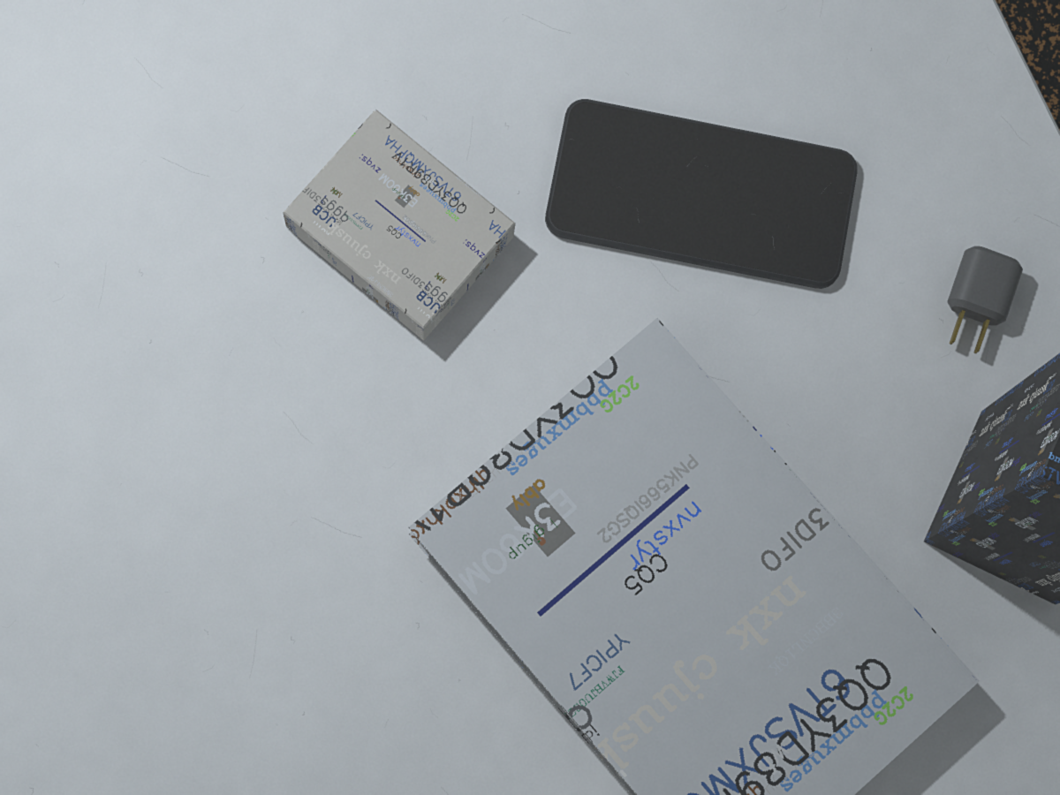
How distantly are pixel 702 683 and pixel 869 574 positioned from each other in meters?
0.094

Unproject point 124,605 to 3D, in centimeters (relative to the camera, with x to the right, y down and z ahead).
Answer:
(-19.1, 9.8, 103.1)

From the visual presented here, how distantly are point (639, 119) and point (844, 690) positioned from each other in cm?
29.5

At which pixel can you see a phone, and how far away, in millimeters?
[701,193], 1074 millimeters

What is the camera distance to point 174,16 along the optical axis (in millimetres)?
1088

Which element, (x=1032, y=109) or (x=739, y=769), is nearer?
(x=739, y=769)

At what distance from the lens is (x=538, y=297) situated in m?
1.069

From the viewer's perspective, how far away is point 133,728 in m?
1.020

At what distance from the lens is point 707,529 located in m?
1.026

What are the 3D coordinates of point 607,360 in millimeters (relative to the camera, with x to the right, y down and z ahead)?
(37, -17, 1039)

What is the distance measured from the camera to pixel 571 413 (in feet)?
3.392

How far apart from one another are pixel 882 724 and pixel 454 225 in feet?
1.012

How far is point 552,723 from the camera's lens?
1030 millimetres

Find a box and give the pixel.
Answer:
(399, 224)

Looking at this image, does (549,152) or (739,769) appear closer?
(739,769)

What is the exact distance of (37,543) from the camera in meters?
1.035

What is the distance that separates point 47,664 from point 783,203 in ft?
1.366

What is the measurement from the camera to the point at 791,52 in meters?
1.099
